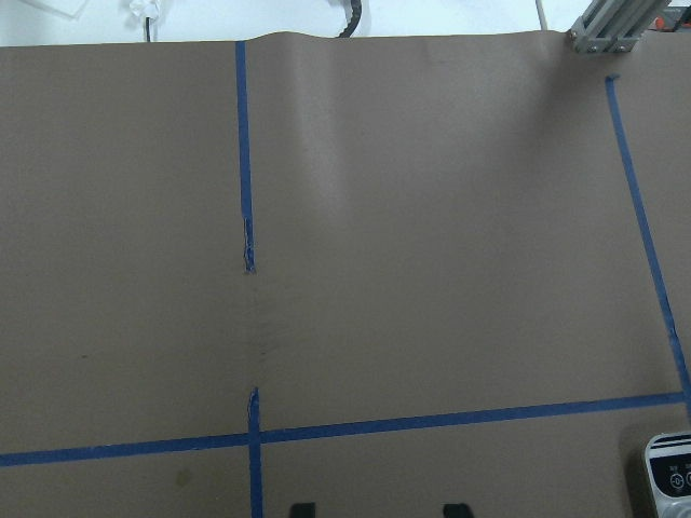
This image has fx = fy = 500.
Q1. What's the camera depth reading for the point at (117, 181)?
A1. 484mm

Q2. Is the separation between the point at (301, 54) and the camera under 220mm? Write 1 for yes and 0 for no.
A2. 0

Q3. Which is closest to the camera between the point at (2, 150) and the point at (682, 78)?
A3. the point at (2, 150)

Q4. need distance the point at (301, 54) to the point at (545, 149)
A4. 277mm

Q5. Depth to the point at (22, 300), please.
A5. 448mm

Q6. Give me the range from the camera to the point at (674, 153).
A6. 535mm

